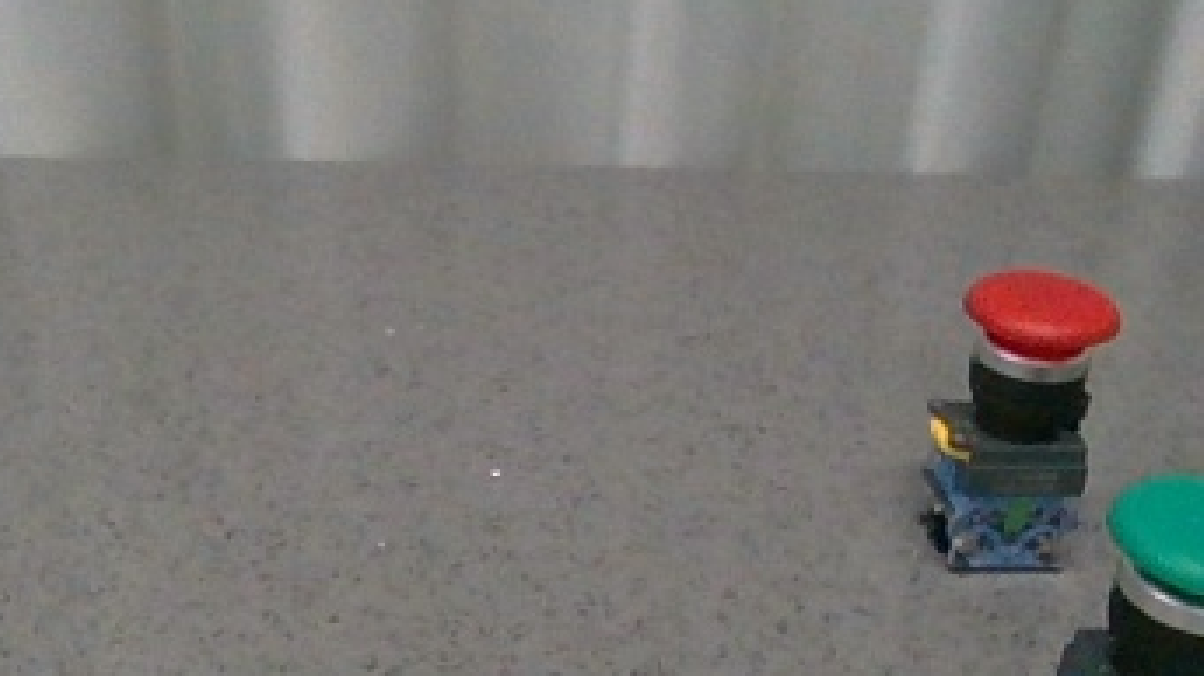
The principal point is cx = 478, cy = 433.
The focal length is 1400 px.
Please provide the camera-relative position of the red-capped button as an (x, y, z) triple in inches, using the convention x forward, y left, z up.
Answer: (13.6, -5.5, 1.1)
